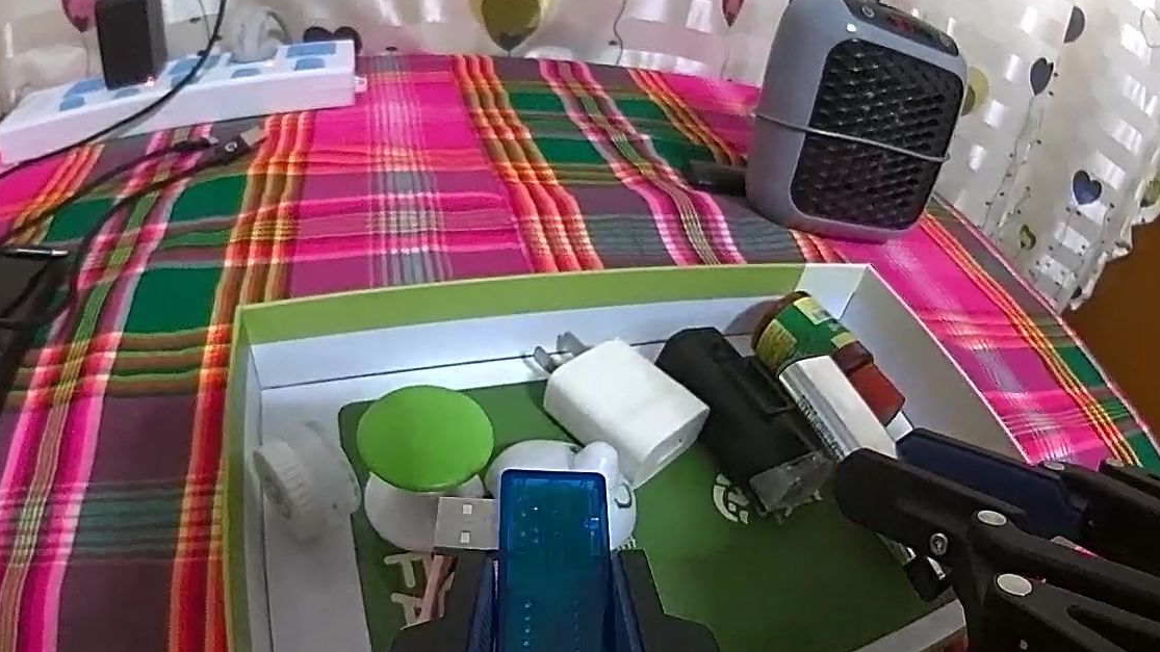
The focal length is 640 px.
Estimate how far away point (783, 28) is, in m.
0.25
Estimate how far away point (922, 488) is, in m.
0.13
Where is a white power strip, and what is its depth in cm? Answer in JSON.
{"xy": [306, 76], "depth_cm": 33.1}
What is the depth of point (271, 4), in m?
0.37
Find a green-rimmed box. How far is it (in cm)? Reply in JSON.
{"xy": [808, 606], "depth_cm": 16.8}
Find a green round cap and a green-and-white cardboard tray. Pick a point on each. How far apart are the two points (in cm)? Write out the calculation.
Green round cap: pixel (428, 437), depth ≈ 15.3 cm
Green-and-white cardboard tray: pixel (306, 358), depth ≈ 18.9 cm
Gap in the image plane ≈ 5.1 cm
Depth gap = 18.9 - 15.3 = 3.6 cm
Distance = √(gap in the image plane² + depth gap²) = √(5.1² + 3.6²) = 6.2 cm
